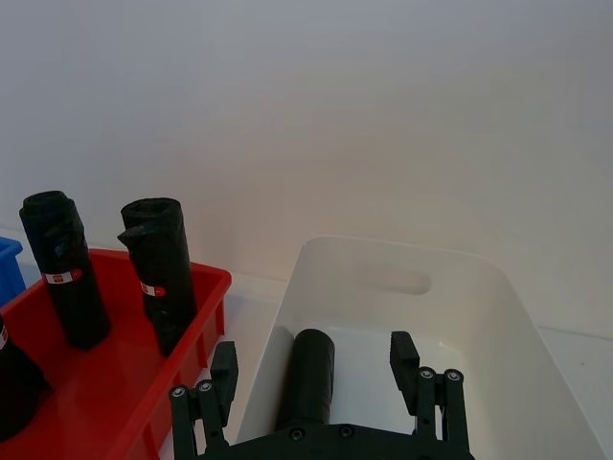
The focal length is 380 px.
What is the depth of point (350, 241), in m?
0.381
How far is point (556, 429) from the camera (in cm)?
23.4
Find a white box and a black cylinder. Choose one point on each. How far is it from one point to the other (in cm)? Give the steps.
White box: pixel (356, 289), depth ≈ 40.1 cm
Black cylinder: pixel (309, 374), depth ≈ 31.0 cm
Difference across the image ≈ 7.5 cm
Depth difference = 40.1 - 31.0 = 9.1 cm
Straight-line distance = √(difference across the image² + depth difference²) = √(7.5² + 9.1²) = 11.8 cm
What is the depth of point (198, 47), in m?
0.388
